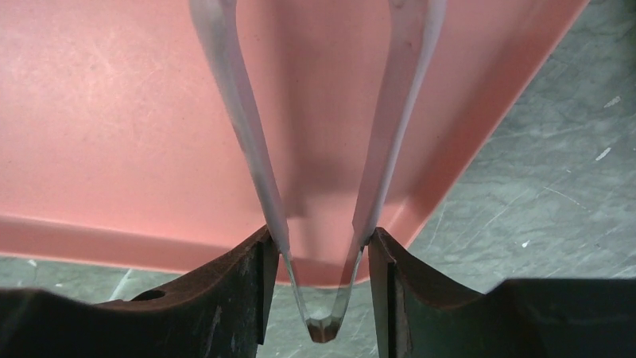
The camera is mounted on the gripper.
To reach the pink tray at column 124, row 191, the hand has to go left.
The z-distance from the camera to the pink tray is 137 millimeters.
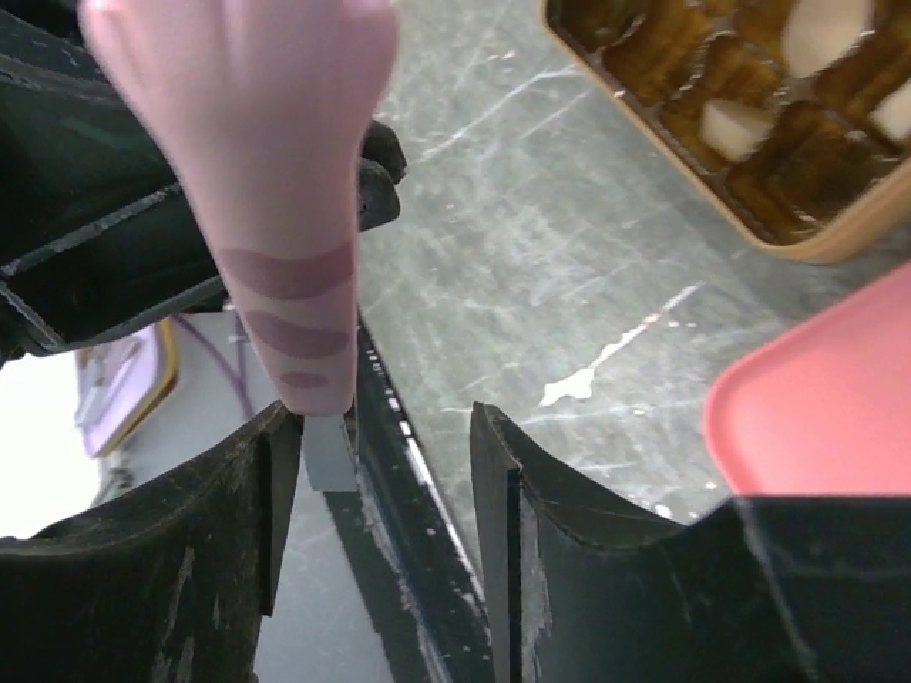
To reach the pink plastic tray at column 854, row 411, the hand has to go right.
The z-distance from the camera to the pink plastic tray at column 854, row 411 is 256 millimeters.
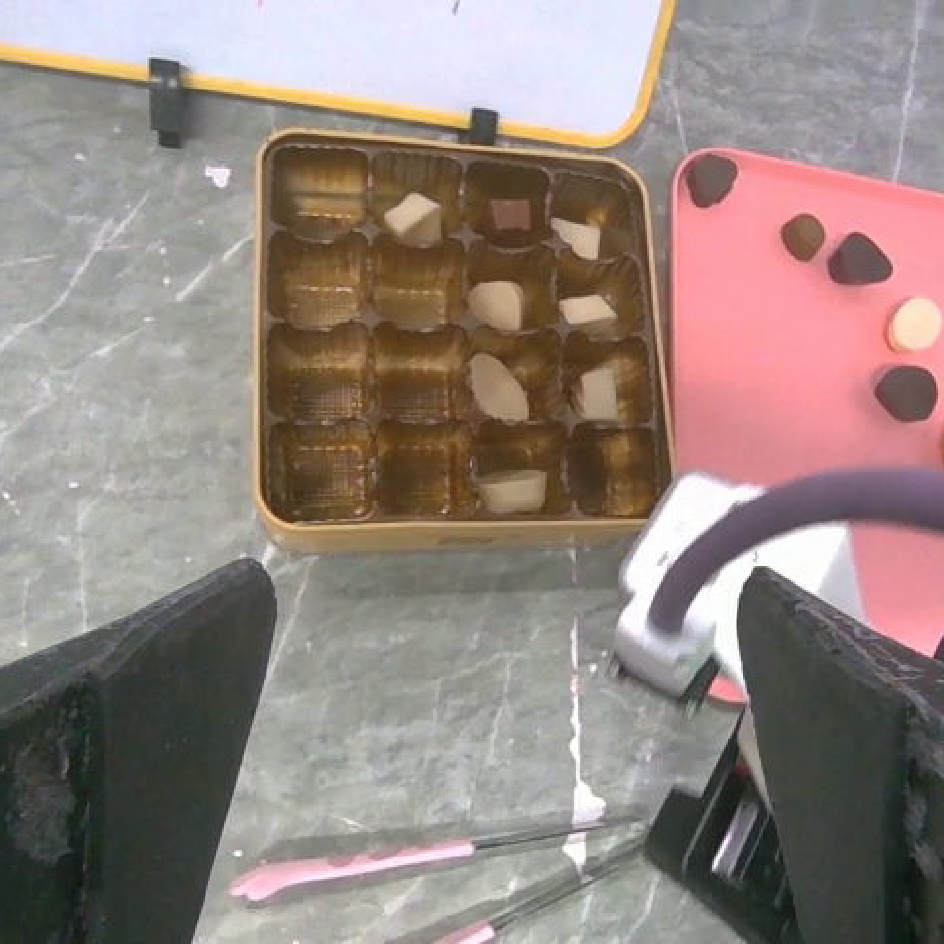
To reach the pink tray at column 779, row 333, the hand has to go right.
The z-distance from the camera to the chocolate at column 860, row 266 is 484 millimeters.
